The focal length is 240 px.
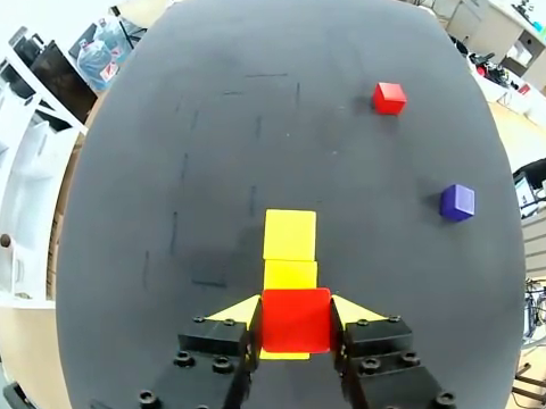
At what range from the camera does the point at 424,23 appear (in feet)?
1.138

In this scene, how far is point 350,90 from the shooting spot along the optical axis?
0.922 ft

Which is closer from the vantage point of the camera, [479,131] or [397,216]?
[397,216]

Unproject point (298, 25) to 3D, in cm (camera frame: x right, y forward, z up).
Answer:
(3.7, 33.8, 32.0)

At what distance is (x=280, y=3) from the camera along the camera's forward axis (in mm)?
373

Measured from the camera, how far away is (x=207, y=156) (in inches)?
10.41

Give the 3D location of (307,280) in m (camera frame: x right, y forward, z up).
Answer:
(0.020, 0.135, -0.045)

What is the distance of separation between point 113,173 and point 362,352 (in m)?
0.335

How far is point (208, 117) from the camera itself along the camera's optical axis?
282 millimetres

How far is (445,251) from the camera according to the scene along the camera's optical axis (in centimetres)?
21.0

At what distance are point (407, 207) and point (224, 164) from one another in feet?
0.677

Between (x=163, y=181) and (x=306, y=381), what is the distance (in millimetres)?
265

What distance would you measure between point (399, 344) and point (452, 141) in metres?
0.304

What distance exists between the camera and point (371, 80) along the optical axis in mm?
286

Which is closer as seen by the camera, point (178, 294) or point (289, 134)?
point (178, 294)

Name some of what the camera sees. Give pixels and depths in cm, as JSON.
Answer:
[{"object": "red cube", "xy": [296, 322], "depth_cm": 9.9}]

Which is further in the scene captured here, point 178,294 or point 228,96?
point 228,96

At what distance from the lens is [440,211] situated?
0.222m
